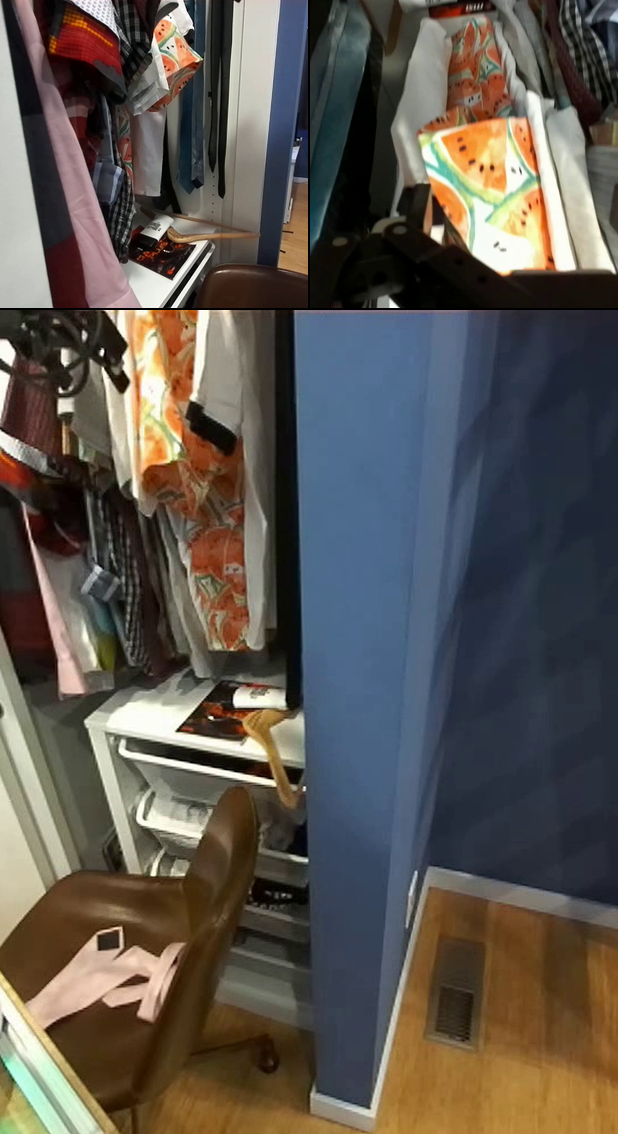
The range from the camera to the watermelon-print shirt near (483, 170) is 26.9 cm.
A string stretched from the watermelon-print shirt near (483, 170) to the spot at (602, 162) would measure 9.1 cm.
The photo places the spot at (510, 136) at a depth of 28.4 cm.
Looking at the spot at (585, 242) and the spot at (358, 263), the one further back is the spot at (585, 242).
From the lens, the spot at (602, 162) is about 25.8 cm away.
